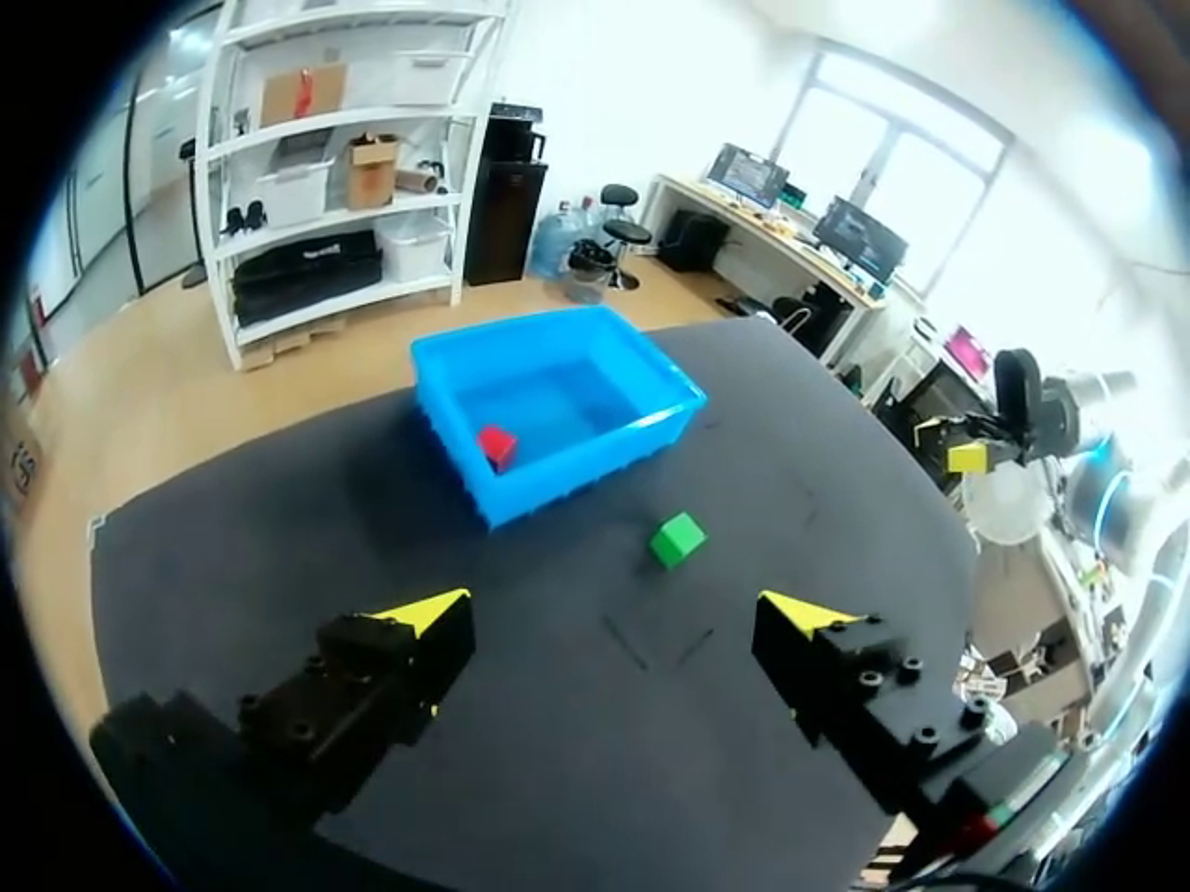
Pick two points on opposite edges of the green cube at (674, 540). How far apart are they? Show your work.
Real size ≈ 4.3 cm
Opposite edges: (656, 557), (695, 522)
Apparent size = √((695 − 656)² + (557 − 522)²) = 52 px
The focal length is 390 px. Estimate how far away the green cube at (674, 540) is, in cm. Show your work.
Distance = focal length × real size / apparent size = 390 × 4.3 / 52 = 32.2 cm
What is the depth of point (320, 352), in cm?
124.7
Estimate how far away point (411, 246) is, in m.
1.328
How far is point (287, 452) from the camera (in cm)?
26.5
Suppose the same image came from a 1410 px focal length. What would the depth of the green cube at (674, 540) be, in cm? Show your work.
Distance = focal length × real size / apparent size = 1410 × 4.3 / 52 = 116.6 cm
